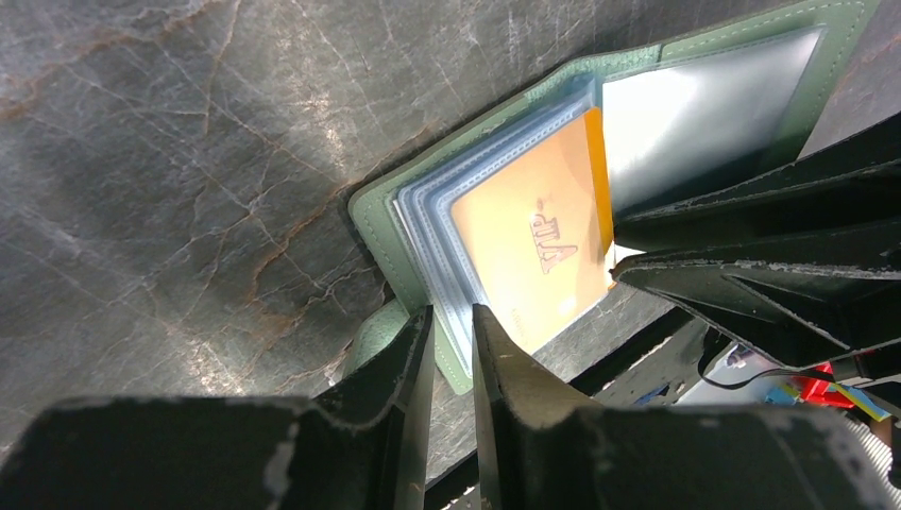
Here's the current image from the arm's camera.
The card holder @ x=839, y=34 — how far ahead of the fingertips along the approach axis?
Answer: 6.2 cm
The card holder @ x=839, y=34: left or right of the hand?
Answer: right
